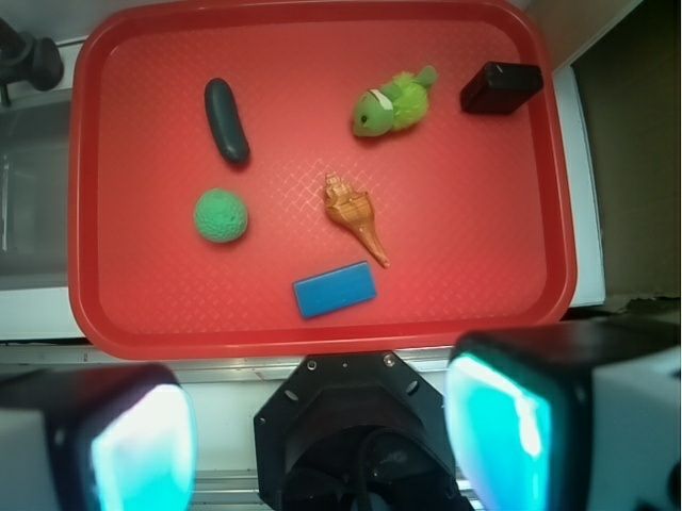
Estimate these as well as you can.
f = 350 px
In this picture, how far from the camera is the orange seashell seen at 356,215, in centimeters? A rough figure will do. Answer in a sentence.
The orange seashell seen at 356,215 sits about 27 centimeters away.

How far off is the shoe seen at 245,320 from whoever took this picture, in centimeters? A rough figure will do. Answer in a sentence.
I don't see the shoe anywhere in the frame.

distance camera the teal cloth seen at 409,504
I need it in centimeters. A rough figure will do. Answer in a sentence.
The camera can't see the teal cloth from here.

Is the spot at 674,259 less than 50 centimeters from the camera? Return a boolean.
True

Find a red tray. Give the pixel, then the depth in centimeters.
96,213, 28 centimeters

